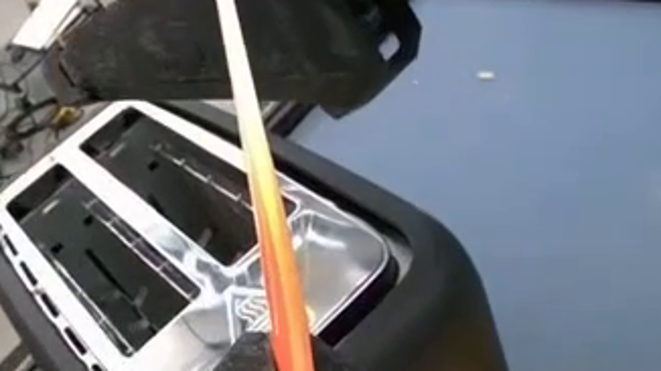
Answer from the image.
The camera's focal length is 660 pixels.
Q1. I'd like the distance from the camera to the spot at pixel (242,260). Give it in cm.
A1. 22.1 centimetres

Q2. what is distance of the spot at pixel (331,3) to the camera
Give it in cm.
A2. 15.9 centimetres

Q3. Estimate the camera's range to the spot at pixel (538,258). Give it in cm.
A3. 40.6 centimetres

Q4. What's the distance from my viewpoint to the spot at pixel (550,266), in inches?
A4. 15.8 inches

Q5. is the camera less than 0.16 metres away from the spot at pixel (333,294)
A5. No

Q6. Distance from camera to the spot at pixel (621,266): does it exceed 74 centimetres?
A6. No

